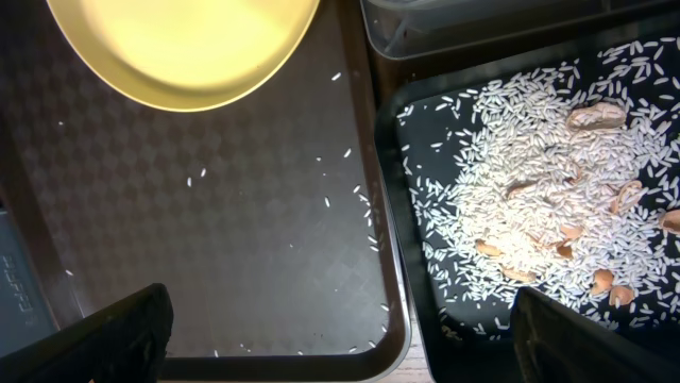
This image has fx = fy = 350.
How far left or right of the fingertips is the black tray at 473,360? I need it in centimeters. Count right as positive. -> 9.1
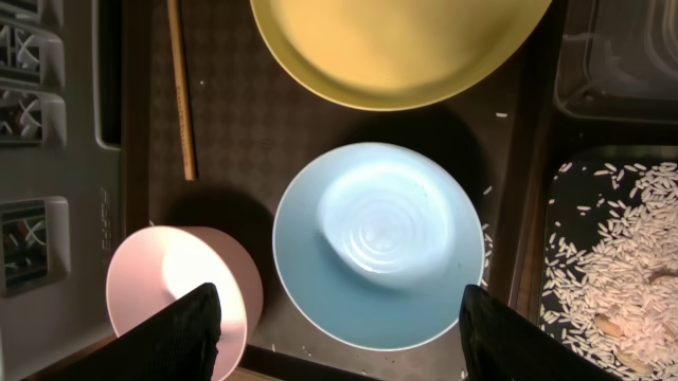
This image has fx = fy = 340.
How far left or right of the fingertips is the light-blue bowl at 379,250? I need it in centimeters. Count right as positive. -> 3.0
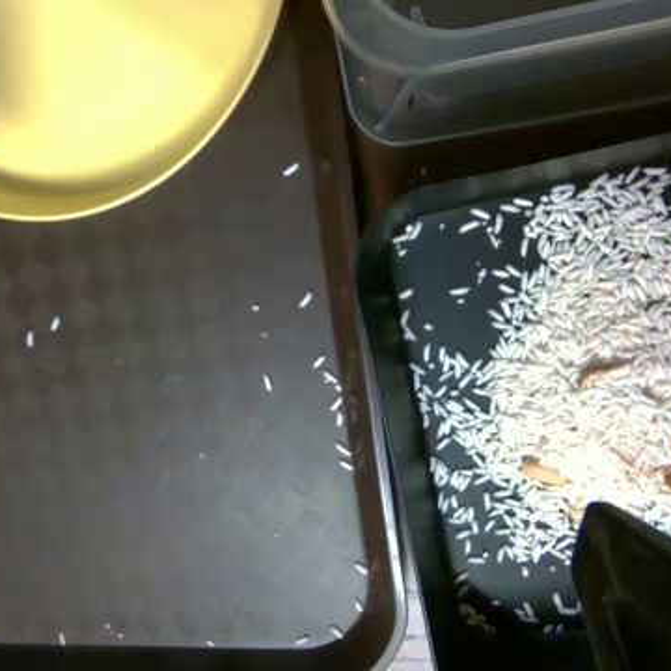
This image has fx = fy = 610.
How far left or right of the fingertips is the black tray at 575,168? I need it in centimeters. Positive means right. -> 9.9
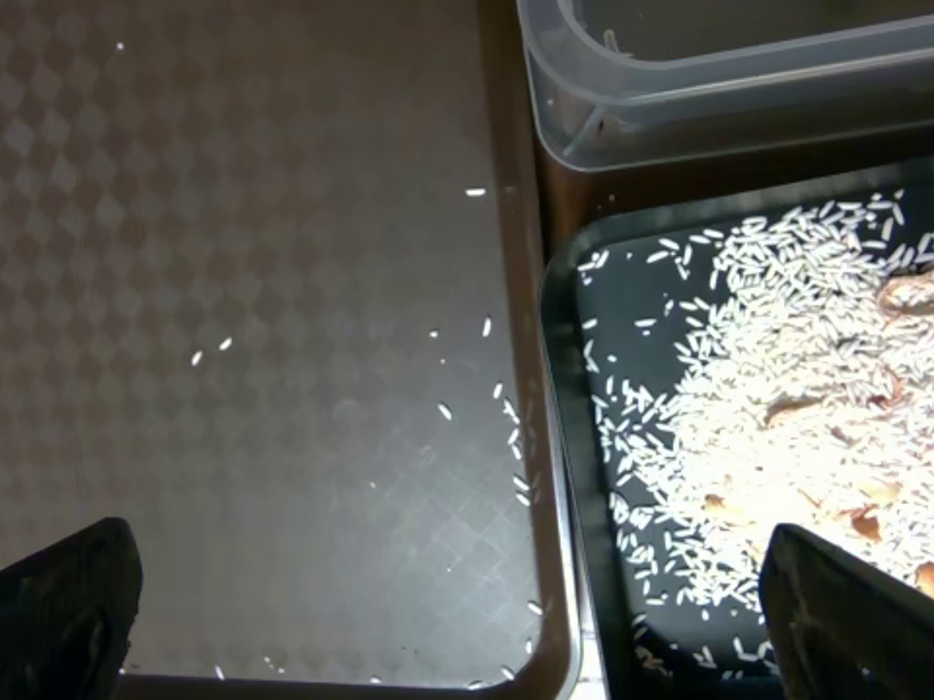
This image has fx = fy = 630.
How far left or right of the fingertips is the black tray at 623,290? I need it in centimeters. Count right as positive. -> 6.1
